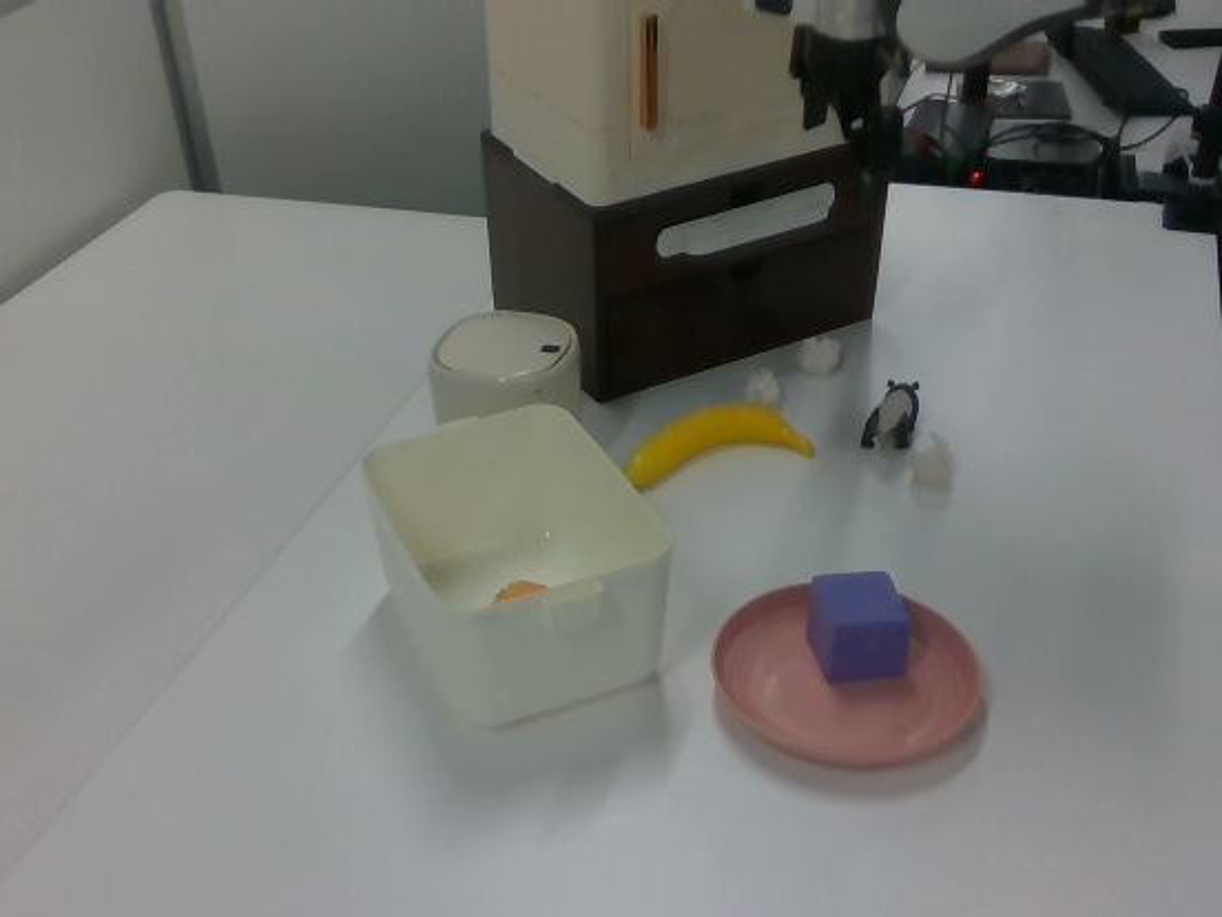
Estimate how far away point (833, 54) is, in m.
1.098
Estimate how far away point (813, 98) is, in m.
1.231
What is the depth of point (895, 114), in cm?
112.1
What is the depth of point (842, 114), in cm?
115.7
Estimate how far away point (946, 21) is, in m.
0.918
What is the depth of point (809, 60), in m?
1.129
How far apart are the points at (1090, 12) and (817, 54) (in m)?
0.257
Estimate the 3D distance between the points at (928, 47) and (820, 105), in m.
0.305
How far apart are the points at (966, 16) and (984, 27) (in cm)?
1.5
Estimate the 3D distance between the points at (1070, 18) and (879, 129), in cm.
23.0
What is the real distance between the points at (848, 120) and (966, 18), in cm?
24.5
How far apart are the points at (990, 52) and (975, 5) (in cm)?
4.8
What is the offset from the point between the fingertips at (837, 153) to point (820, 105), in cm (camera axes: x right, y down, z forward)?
-1.6, -4.6, 0.3
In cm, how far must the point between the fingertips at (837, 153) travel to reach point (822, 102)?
4.9
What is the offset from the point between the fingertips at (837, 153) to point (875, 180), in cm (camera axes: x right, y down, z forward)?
2.3, 3.5, -4.2
